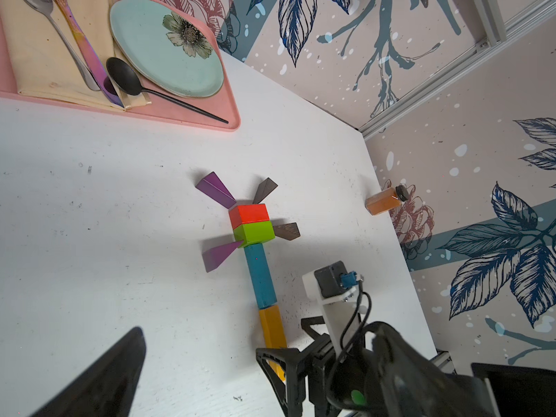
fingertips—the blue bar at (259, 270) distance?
Something like 0.279 metres.
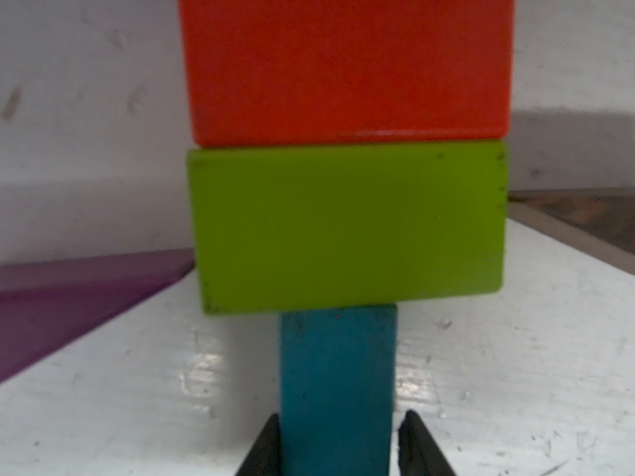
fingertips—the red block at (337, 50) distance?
Something like 0.090 metres.
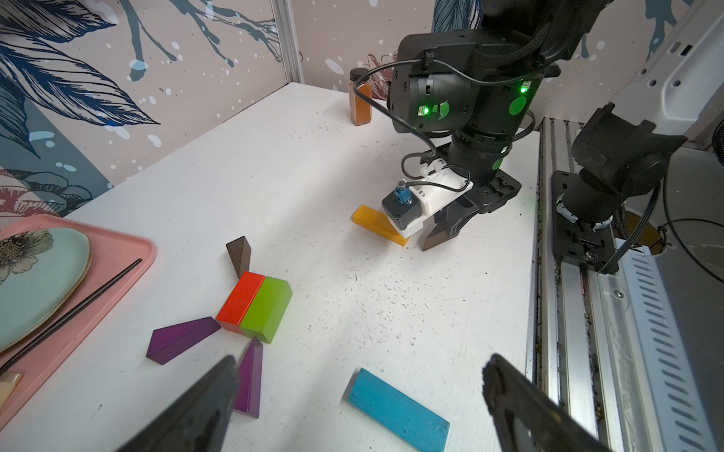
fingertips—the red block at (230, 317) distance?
Something like 0.237 metres.
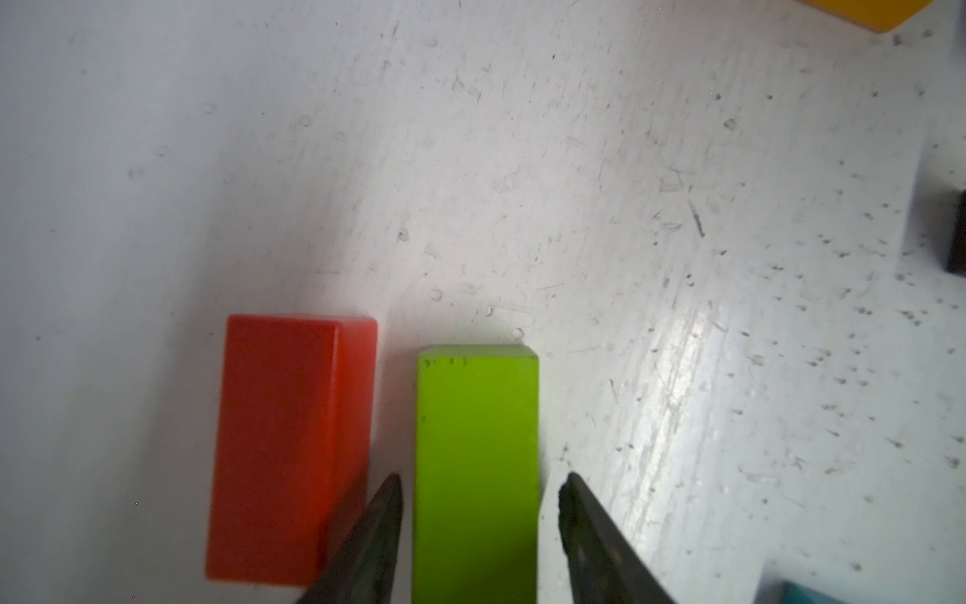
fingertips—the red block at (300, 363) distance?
Something like 0.058 metres.
